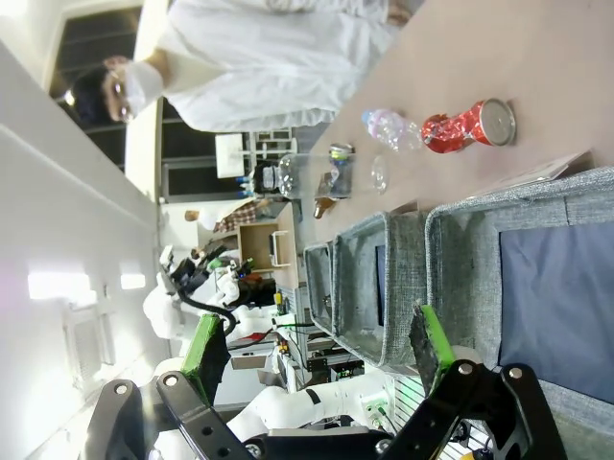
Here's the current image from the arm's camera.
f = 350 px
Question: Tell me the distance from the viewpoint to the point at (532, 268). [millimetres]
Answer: around 310 mm

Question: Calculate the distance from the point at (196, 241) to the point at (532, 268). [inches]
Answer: around 224.8 in

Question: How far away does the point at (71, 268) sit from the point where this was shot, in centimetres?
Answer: around 247.2 cm

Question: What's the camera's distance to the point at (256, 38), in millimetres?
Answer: around 770 mm

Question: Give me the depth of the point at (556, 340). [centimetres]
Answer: around 27.6 cm

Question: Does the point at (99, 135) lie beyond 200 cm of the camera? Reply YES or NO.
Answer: YES

